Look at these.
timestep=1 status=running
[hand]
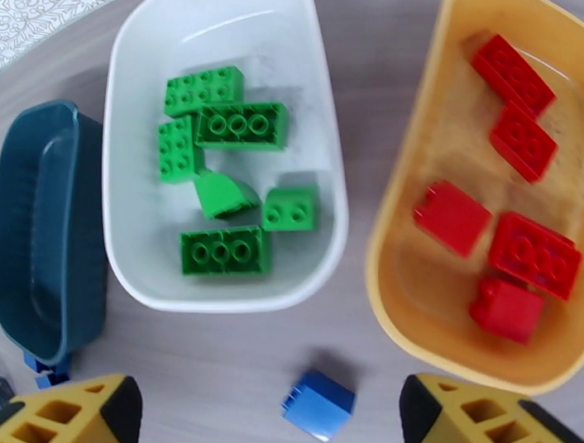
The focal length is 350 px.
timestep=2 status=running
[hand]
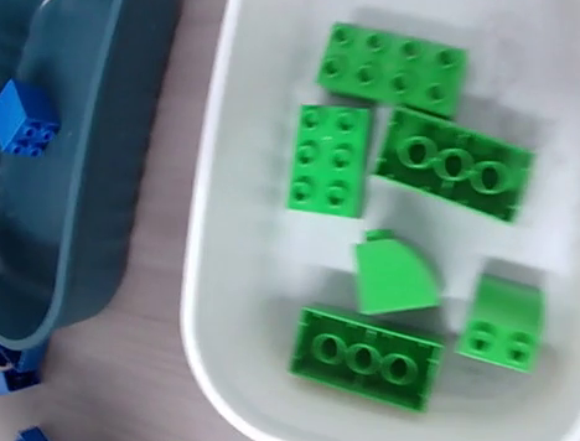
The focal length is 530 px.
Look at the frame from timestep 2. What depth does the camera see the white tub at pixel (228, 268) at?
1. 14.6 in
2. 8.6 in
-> 2.
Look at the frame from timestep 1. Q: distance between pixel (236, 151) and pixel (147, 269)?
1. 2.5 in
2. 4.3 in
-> 2.
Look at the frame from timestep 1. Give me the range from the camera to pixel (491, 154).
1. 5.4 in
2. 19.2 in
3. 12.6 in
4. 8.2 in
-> 4.
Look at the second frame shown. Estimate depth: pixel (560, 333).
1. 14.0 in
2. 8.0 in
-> 2.
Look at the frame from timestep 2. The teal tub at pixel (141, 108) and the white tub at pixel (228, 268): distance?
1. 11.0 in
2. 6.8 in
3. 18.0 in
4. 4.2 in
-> 4.
